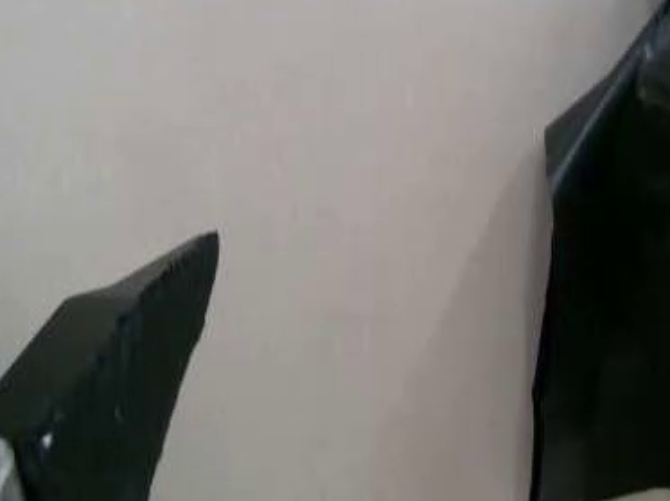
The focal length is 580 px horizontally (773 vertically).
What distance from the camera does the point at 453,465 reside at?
1.773 feet

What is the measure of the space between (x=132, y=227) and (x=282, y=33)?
177 millimetres

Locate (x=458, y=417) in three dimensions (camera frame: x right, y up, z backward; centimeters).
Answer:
(11.6, -11.6, -53.1)

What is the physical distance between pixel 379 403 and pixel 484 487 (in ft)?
0.395

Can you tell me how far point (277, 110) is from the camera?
48.9 cm

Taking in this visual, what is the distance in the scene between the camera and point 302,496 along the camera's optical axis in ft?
1.815

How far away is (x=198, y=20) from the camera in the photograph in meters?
0.479

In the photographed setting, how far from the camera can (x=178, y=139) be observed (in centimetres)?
49.8

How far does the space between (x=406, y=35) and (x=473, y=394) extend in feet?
0.808

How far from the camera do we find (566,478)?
0.478m

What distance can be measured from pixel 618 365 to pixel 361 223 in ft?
0.753

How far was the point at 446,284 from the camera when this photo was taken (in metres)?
0.508

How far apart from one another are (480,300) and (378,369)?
10.3cm

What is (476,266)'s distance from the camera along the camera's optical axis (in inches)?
19.84

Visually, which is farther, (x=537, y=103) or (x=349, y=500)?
(x=349, y=500)

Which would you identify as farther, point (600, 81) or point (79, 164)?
point (79, 164)

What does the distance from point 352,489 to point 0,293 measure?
0.333 meters

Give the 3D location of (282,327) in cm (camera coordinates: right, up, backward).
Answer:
(-4.4, -5.1, -52.3)

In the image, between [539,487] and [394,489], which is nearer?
[539,487]

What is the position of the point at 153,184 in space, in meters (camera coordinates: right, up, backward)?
(-0.149, 0.041, -0.505)

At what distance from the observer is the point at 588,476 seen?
49.3 cm
